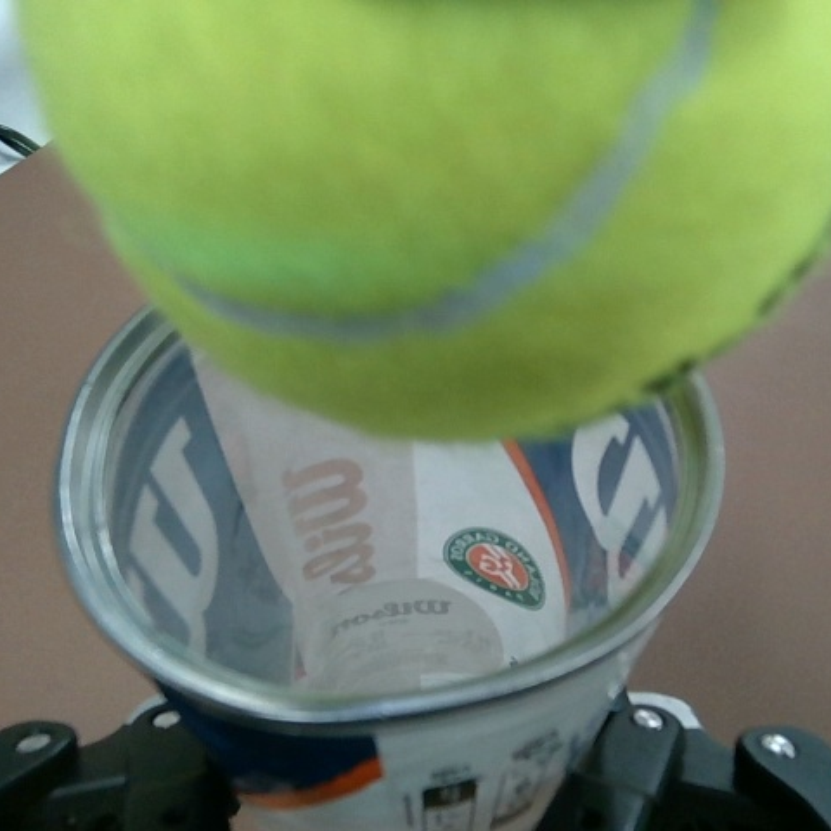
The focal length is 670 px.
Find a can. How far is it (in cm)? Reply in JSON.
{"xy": [395, 631], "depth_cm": 19.7}
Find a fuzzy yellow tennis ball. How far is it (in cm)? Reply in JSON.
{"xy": [437, 217], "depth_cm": 7.3}
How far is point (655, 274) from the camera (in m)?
0.079
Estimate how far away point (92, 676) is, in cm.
25.5
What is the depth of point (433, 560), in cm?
18.4
